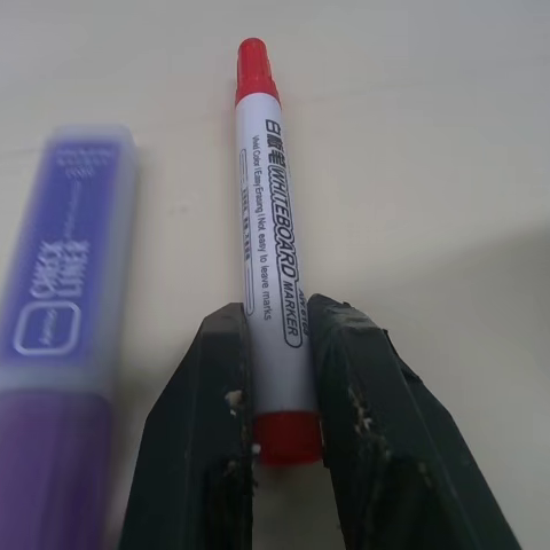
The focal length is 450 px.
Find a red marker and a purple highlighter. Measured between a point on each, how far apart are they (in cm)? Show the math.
Red marker: at (287, 418), depth ≈ 8.2 cm
Purple highlighter: at (29, 476), depth ≈ 7.6 cm
Offset in the image plane ≈ 4.5 cm
Depth offset = 8.2 − 7.6 = 0.6 cm
Total distance = √(offset in the image plane² + depth offset²) = √(4.5² + 0.6²) = 4.5 cm
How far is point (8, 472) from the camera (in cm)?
7.6
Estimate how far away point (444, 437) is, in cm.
6.2
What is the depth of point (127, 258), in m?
0.12
